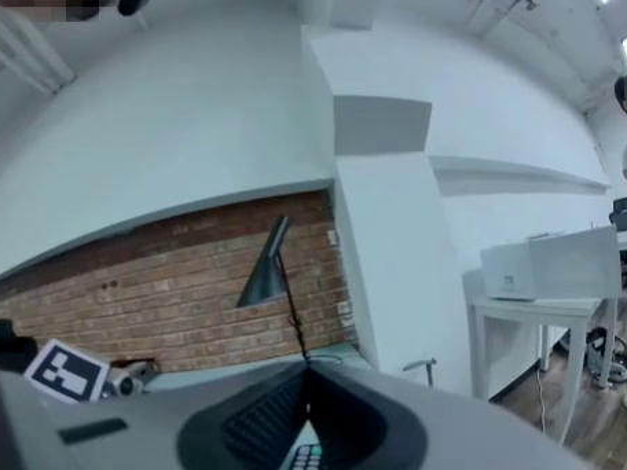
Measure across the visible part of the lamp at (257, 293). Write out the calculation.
Actual span ≈ 13.2 cm
Edge pixels: (240, 296), (289, 290)
Span in the image = √((289 - 240)² + (296 - 290)²) = 49 px
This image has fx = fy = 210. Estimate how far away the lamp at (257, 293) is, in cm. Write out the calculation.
Depth = focal length × actual span / span in the image = 210 × 13.2 / 49 = 56.6 cm
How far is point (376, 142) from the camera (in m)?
0.675
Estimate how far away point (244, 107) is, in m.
0.715
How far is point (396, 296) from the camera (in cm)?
66.8
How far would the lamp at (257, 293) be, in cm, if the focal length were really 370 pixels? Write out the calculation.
Depth = focal length × actual span / span in the image = 370 × 13.2 / 49 = 99.7 cm
